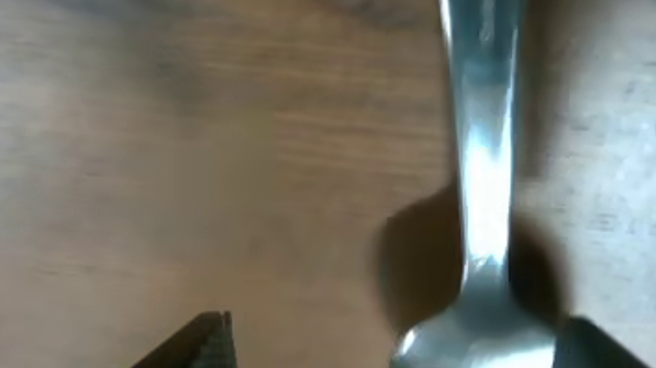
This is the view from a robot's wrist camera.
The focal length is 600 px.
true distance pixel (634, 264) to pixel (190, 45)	0.091 metres
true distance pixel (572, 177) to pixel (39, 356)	0.168 metres
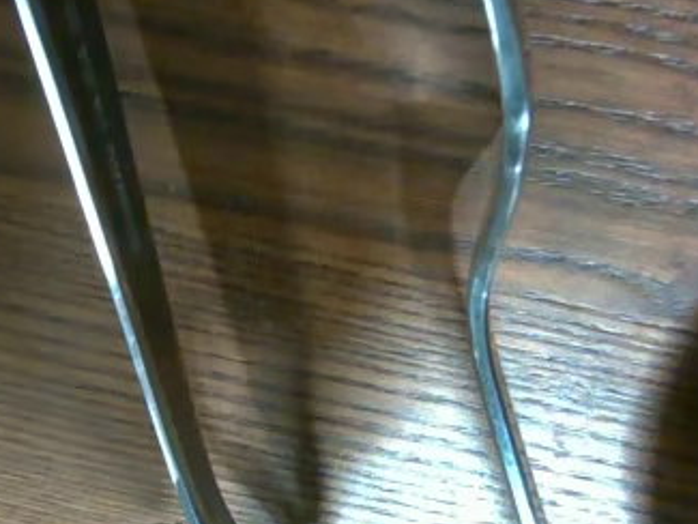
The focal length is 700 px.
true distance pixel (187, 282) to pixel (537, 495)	0.058 metres
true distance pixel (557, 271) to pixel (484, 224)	0.011 metres
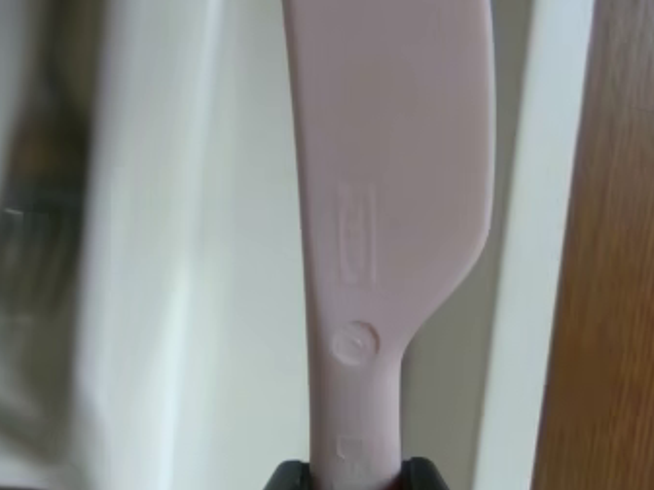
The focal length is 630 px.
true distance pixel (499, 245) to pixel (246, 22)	0.104 metres
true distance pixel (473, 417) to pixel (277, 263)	0.077 metres
